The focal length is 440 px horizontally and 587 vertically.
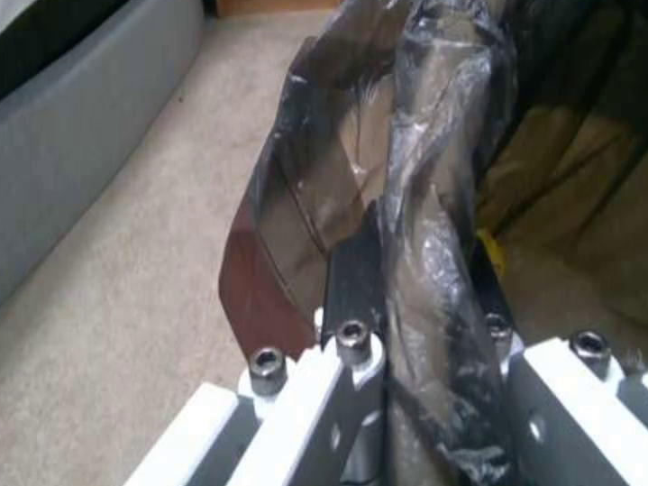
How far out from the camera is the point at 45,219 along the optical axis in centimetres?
72.5

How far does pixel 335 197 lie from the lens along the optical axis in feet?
0.522

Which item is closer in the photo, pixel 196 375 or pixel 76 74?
pixel 196 375

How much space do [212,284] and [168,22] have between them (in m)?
0.616

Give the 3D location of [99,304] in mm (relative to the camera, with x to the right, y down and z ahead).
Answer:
(-321, 65, 661)

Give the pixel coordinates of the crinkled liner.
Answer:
(433,113)

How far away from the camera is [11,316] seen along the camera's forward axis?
65.7 centimetres

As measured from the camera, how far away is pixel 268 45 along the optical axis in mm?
1210

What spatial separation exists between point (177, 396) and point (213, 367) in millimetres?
47

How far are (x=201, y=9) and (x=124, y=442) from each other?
998mm

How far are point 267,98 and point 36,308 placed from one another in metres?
0.550

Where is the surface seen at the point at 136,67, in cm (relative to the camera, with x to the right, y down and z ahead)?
(-38.5, -27.1, 92.6)

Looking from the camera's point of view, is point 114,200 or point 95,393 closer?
point 95,393

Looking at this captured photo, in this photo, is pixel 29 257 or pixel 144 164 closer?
pixel 29 257

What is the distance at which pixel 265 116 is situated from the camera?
96.3cm

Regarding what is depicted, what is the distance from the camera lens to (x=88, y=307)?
0.657 m

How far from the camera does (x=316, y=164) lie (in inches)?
6.26

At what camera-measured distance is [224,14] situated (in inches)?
54.83
